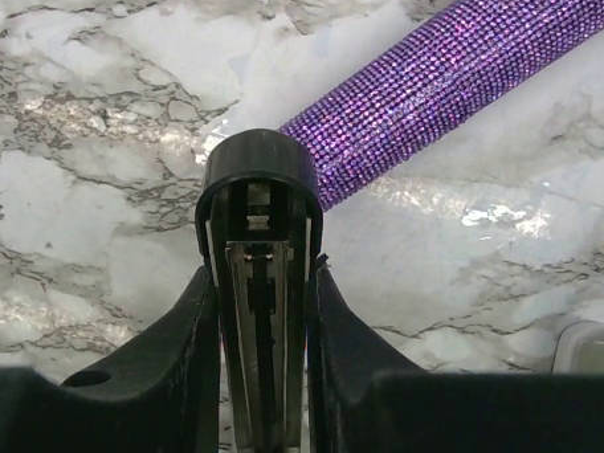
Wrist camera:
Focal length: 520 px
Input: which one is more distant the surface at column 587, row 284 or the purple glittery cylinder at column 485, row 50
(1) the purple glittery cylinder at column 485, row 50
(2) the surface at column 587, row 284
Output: 2
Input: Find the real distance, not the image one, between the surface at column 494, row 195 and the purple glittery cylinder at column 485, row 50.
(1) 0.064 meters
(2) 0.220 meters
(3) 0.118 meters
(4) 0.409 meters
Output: 1
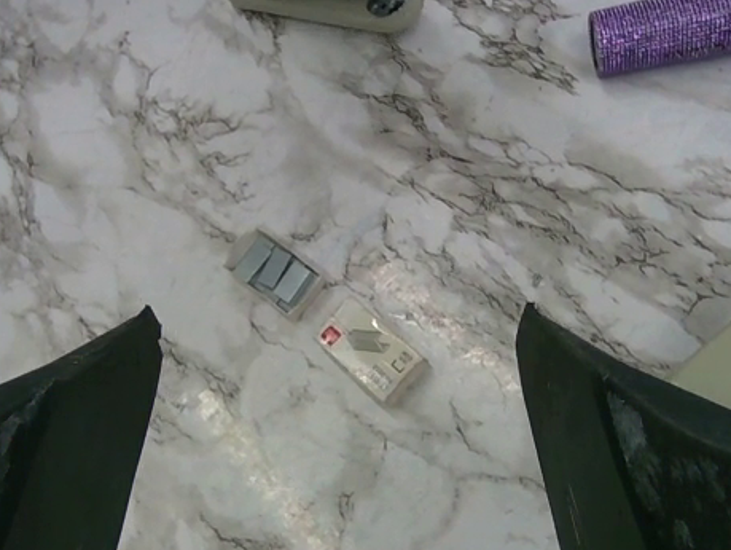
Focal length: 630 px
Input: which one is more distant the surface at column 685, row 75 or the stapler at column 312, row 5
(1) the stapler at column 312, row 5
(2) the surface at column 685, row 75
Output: 1
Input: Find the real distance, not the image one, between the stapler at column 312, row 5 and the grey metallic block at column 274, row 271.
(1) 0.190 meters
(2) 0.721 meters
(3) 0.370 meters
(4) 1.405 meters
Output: 1
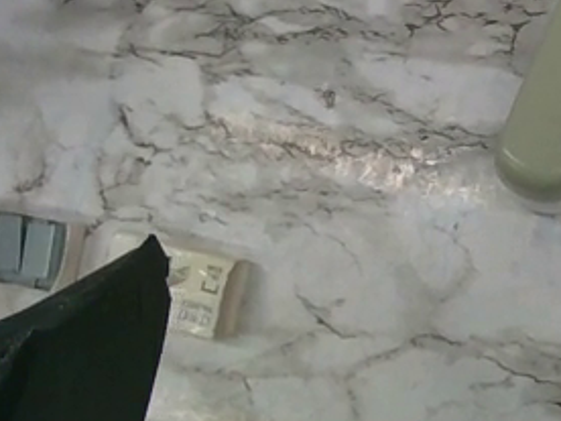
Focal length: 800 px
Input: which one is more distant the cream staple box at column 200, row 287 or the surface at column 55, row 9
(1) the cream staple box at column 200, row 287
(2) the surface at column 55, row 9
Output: 2
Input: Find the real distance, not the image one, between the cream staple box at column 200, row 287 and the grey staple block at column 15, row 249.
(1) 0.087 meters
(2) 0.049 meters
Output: 1
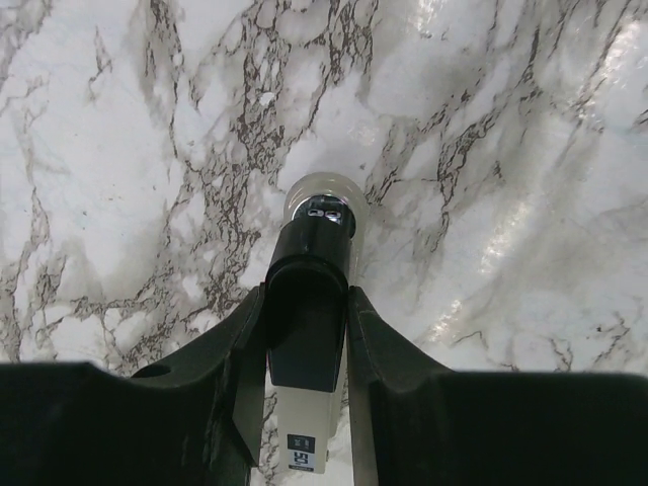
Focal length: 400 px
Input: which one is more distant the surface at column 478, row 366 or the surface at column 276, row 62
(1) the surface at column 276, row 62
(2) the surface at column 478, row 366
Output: 2
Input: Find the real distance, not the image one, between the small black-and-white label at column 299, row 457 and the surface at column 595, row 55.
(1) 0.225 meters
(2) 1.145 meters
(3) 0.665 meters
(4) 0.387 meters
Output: 1
